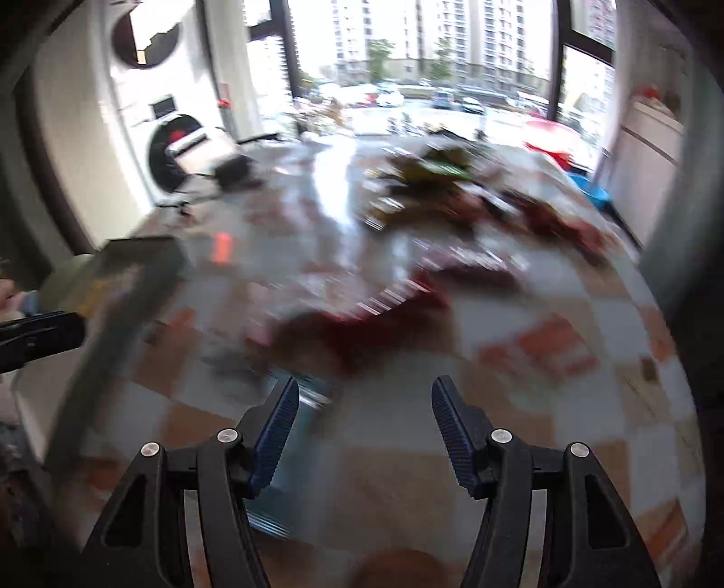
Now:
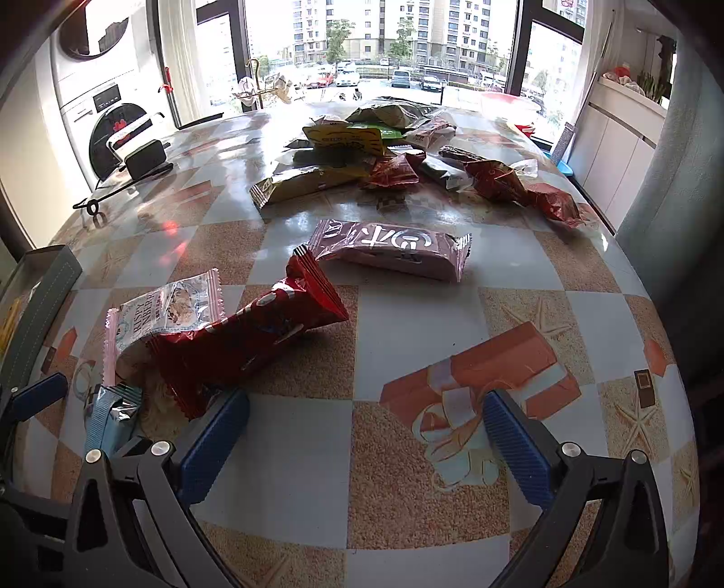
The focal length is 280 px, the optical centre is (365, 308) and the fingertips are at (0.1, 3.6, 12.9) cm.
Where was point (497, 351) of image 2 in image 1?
[545, 333]
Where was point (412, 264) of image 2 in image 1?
[488, 276]
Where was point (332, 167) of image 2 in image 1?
[416, 199]
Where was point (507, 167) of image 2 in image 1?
[550, 206]
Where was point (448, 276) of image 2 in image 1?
[511, 284]
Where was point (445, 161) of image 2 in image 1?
[502, 199]
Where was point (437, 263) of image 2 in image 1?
[505, 276]
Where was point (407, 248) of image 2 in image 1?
[487, 266]
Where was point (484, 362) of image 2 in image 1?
[536, 339]
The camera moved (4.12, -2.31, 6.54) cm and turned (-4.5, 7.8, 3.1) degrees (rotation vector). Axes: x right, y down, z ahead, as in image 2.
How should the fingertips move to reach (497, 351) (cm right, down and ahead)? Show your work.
In image 1: (545, 333)
Lens distortion: large, but it mostly cancels out here
Without the rotation = (545, 333) rotated by (4.5, -7.8, -3.1) degrees = (495, 302)
Disparity in y = 302 - 351 = -49 px
Pixels from centre = 302 - 308 = -6 px
Depth = (focal length · move down - pixels from centre · move ahead) / disparity = (280 · (-2.31) - (-6) · 6.54) / (-49) = (-646.8 - (-39.24)) / (-49) = -607.56 / (-49) = 12.4 cm
Right of the camera ≈ 6.4 cm
Down from the camera ≈ 2.1 cm
From the fingertips = (right, down, depth) - fingertips = (6.4, 2.1, 12.4) - (0.1, 3.6, 12.9) = (6.3, -1.5, -0.5) cm
Is that point where the fingertips would close? no
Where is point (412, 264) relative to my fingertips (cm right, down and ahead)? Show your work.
In image 1: (488, 276)
Lens distortion: too large to triangulate
Depth ≈ 14.6 cm
Right of the camera = (x - centre x) · depth / focal length = (412 - 365) · 14.6 / 280 = 2.5 cm
Down from the camera = (y - centre y) · depth / focal length = (264 - 308) · 14.6 / 280 = -2.3 cm
From the fingertips = (right, down, depth) - fingertips = (2.5, -2.3, 14.6) - (0.1, 3.6, 12.9) = (2.4, -5.9, 1.7) cm
Is that point where the fingertips would close? no
